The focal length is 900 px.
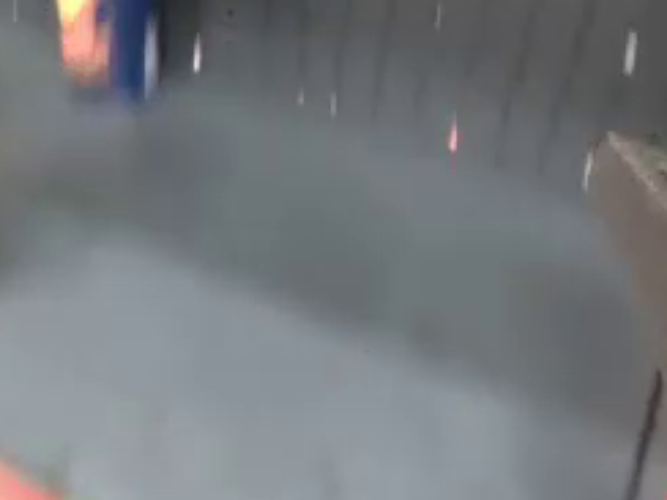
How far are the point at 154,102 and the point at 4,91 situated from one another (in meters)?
0.106

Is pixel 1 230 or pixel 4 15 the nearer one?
pixel 1 230

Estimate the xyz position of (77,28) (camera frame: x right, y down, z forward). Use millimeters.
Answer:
(-153, -133, 513)

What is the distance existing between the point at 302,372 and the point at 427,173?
16.7 cm

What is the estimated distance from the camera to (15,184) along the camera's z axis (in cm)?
51.2

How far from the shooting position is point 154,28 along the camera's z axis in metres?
0.540

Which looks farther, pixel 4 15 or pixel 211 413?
pixel 4 15

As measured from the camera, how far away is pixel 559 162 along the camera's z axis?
0.521m

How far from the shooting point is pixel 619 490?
16.01 inches

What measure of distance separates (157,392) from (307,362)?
74 millimetres

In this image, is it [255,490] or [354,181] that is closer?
[255,490]

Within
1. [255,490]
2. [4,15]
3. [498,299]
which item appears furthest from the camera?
[4,15]

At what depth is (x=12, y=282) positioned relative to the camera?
18.01 inches

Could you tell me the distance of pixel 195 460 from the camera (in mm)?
394

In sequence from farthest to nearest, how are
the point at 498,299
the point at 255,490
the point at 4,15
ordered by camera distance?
1. the point at 4,15
2. the point at 498,299
3. the point at 255,490

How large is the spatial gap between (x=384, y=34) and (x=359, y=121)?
6.4 cm

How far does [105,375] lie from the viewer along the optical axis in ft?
1.380

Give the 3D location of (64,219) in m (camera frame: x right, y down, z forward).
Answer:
(-0.154, -0.017, 0.495)

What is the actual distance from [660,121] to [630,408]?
0.149 m

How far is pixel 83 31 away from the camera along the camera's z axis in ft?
1.676

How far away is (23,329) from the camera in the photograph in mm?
436

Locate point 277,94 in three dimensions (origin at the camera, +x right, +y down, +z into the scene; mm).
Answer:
(-36, -99, 566)

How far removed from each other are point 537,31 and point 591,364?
169 millimetres
